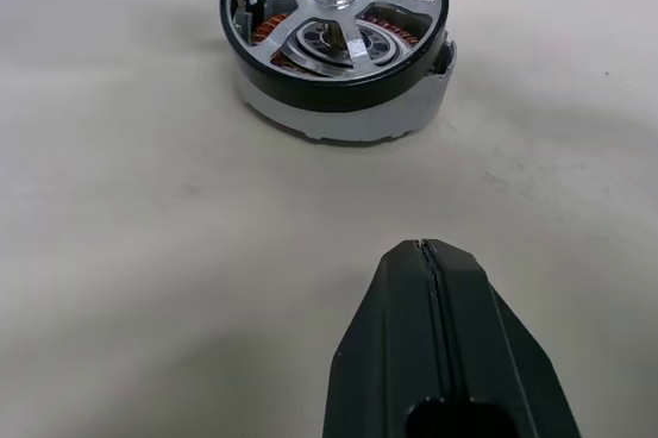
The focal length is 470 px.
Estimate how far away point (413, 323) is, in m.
0.066
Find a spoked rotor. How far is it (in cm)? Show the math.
Position in the image: (334, 0)
Edges: (225, 35), (447, 35)
Apparent span = 447 - 225 = 222 px
True span: about 8.6 cm
Depth = focal length * true span / apparent span = 470 * 8.6 / 222 = 18.2 cm
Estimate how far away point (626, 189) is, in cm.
20.0
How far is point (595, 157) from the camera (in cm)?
21.4
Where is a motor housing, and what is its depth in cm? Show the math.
Position in the image: (339, 106)
Edges: (225, 35), (447, 35)
Apparent span = 447 - 225 = 222 px
True span: about 8.6 cm
Depth = focal length * true span / apparent span = 470 * 8.6 / 222 = 18.2 cm
